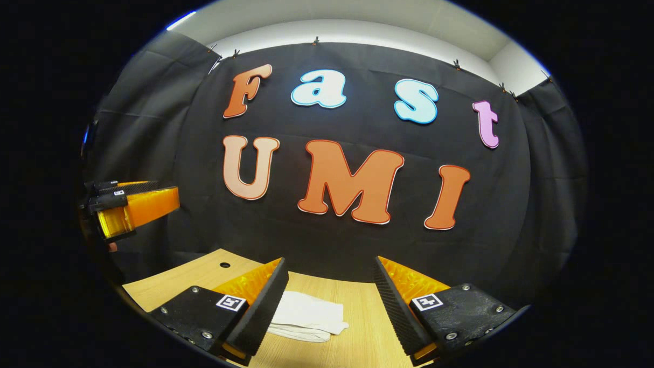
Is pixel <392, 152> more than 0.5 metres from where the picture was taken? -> yep
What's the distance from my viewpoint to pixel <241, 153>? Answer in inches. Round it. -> 28 inches.
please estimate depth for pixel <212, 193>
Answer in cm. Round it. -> It's about 76 centimetres away.
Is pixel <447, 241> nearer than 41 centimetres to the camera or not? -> nope
